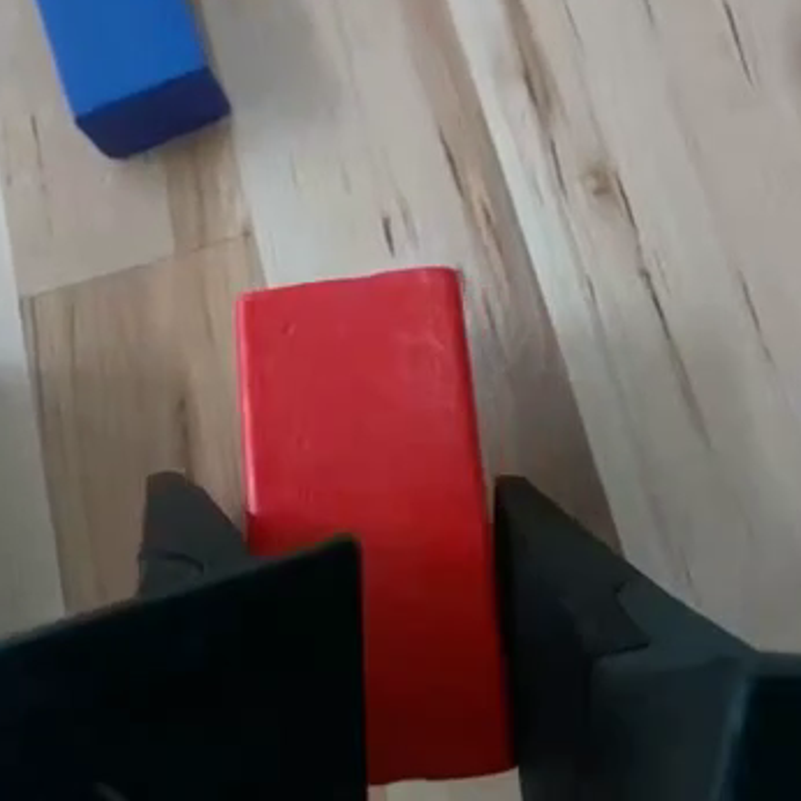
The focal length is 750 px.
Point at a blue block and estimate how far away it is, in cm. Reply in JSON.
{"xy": [144, 93], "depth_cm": 12.1}
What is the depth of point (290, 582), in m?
0.062
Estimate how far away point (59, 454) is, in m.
0.123
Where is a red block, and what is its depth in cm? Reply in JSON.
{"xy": [355, 364], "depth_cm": 9.4}
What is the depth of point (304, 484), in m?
0.091
